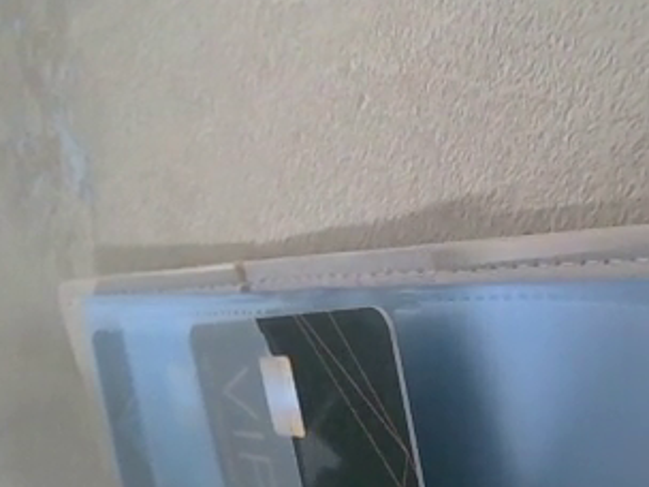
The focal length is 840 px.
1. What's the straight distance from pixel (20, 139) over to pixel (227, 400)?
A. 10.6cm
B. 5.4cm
A. 10.6cm
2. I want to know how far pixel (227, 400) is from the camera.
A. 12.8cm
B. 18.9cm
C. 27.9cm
A. 12.8cm
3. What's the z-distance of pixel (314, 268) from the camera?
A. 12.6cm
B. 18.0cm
A. 12.6cm
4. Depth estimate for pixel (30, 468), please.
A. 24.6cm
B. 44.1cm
A. 24.6cm
